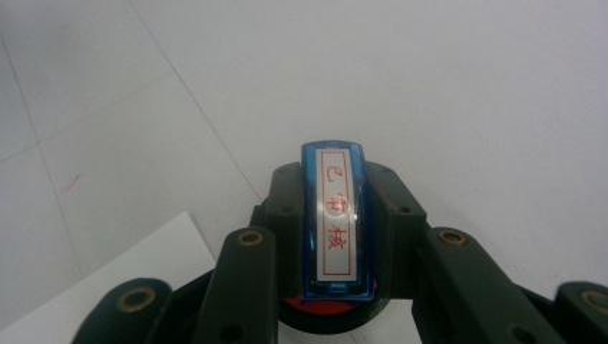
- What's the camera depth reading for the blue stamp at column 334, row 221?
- 3.4 inches
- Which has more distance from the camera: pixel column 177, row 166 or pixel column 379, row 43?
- Pixel column 379, row 43
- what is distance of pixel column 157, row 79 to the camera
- 8.0 inches
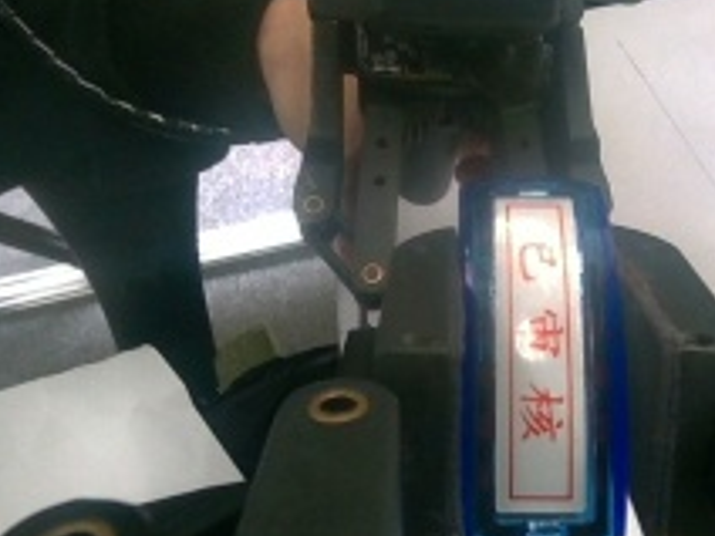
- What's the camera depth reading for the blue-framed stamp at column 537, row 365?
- 3.3 inches
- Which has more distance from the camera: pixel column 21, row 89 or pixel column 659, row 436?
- Pixel column 21, row 89
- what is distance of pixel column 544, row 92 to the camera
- 7.4 inches
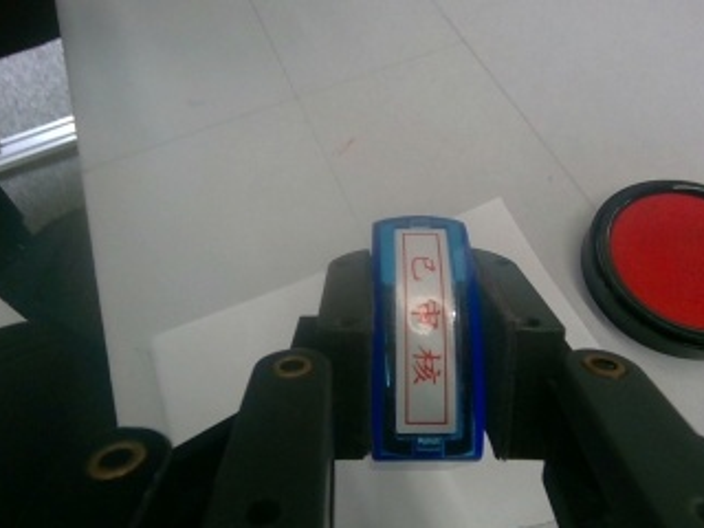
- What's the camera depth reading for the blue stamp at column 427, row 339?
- 3.4 inches
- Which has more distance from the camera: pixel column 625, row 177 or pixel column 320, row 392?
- Pixel column 625, row 177
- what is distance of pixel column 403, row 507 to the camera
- 5.9 inches
